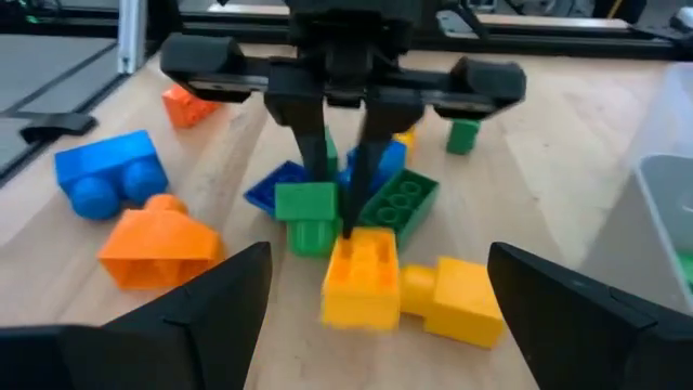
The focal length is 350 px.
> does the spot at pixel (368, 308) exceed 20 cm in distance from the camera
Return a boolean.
False
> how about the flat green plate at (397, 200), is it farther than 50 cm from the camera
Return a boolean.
False
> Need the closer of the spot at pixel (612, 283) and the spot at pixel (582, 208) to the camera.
The spot at pixel (612, 283).
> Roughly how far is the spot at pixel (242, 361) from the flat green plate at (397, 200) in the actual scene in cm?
17.2 cm.
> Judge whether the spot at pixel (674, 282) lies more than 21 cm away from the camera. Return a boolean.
False
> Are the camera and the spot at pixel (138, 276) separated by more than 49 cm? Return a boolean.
False
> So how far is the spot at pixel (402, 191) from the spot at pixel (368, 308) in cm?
11.5 cm.
